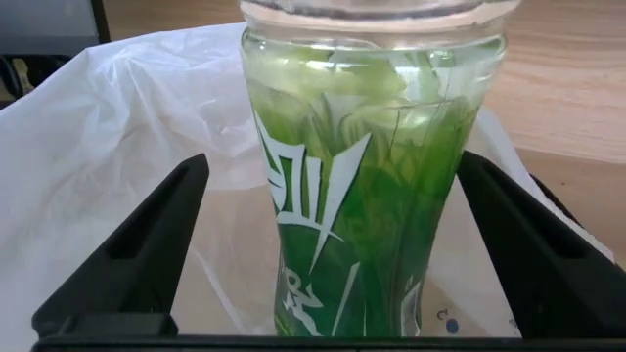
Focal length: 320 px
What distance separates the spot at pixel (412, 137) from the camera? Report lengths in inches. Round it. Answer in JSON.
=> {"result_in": 3}
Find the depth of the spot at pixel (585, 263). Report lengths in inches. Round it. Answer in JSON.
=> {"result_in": 3}
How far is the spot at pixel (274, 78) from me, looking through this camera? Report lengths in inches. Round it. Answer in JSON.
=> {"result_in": 3}
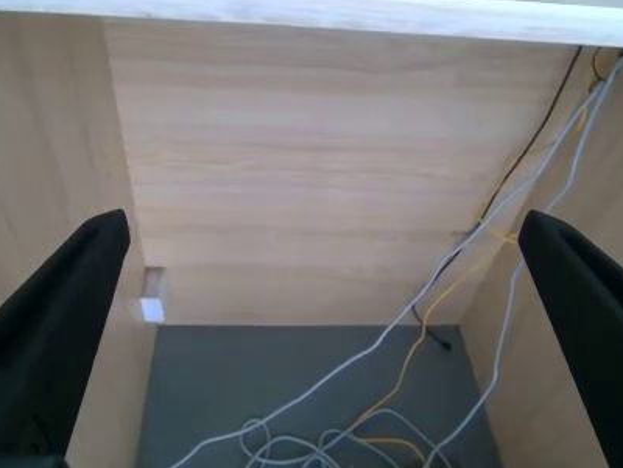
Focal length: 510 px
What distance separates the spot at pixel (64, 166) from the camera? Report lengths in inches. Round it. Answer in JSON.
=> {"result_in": 22}
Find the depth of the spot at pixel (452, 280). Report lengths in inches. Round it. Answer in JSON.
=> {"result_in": 45}
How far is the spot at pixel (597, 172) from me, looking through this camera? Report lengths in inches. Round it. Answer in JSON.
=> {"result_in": 33}
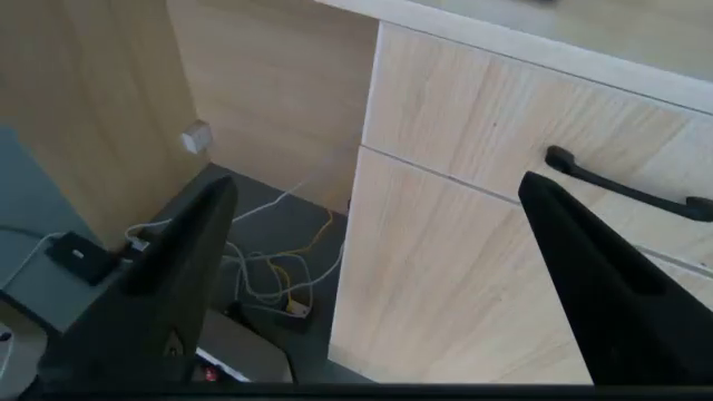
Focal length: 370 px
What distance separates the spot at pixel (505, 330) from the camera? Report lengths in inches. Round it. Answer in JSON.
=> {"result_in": 23}
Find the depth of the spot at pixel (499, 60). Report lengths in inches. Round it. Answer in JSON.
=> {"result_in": 11}
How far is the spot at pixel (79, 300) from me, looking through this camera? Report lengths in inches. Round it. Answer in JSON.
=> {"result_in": 42}
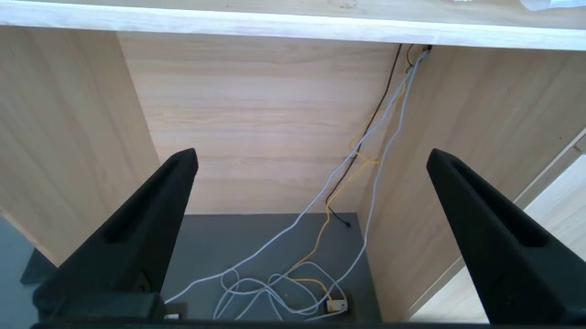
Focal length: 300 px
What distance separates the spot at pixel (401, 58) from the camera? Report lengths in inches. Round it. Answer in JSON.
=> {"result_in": 31}
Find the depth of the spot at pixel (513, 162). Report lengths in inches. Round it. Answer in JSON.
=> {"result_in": 20}
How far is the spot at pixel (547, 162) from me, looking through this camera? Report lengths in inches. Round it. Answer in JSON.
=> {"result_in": 17}
